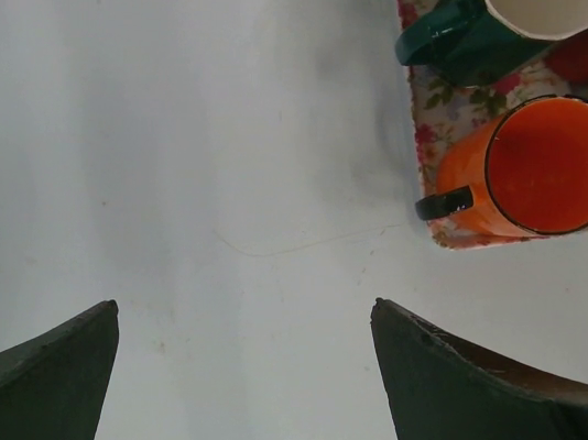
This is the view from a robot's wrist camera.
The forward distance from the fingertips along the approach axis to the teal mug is 7.5 inches.
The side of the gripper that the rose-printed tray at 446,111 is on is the right.
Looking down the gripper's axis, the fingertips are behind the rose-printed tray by 9.2 inches.
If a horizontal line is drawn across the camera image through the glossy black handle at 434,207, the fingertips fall below it.
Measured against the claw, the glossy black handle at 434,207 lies right.
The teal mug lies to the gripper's right.
